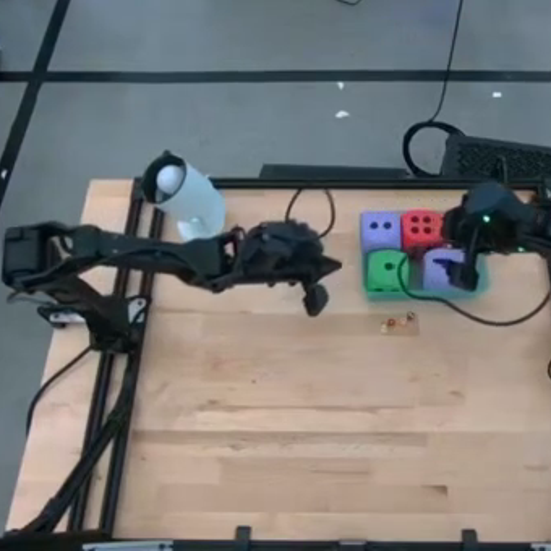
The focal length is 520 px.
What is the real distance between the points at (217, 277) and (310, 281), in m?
0.172
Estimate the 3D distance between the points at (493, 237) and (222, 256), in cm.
42.5
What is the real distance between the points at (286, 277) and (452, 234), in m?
0.285
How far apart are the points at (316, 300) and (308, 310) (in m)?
0.030
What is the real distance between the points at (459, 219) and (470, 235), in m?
0.032
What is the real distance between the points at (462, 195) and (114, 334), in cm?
65.9
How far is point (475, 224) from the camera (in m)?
0.828
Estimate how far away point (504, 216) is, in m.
0.745
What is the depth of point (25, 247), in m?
0.681
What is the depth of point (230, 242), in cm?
81.3
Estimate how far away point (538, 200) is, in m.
0.767
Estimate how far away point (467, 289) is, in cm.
85.9
